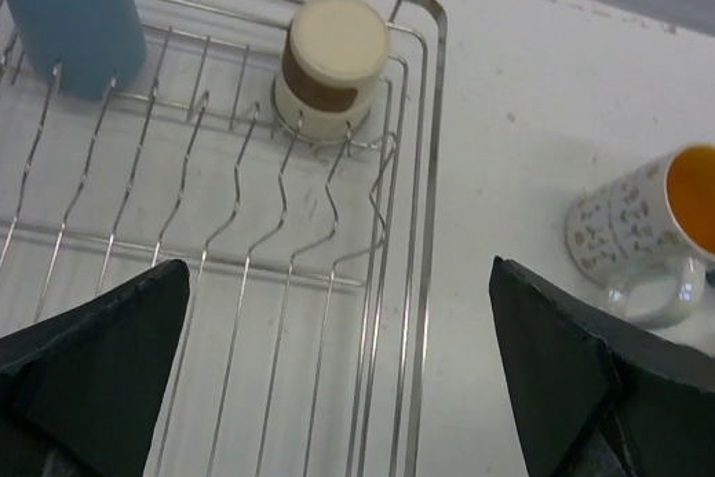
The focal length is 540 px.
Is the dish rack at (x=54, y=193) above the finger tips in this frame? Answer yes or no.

yes

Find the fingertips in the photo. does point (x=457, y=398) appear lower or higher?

lower

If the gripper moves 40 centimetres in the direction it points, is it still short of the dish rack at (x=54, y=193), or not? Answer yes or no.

no

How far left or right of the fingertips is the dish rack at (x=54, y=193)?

left 20.8 centimetres

